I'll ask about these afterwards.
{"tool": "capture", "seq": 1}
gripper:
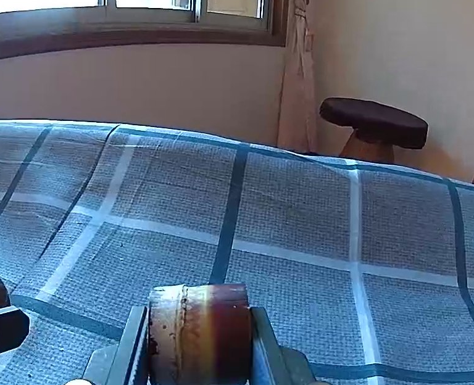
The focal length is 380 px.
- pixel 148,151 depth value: 340 millimeters
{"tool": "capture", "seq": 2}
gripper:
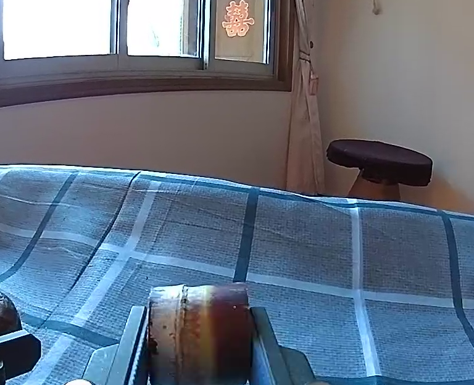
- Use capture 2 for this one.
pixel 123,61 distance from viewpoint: 1424 millimeters
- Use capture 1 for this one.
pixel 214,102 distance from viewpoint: 1879 millimeters
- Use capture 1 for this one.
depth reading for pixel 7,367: 161 millimeters
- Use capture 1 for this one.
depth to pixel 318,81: 2440 millimeters
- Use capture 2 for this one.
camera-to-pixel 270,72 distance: 2224 millimeters
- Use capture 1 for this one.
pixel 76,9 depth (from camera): 1172 millimeters
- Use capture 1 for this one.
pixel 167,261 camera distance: 264 millimeters
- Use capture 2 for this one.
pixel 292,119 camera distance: 2371 millimeters
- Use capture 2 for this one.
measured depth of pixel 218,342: 97 millimeters
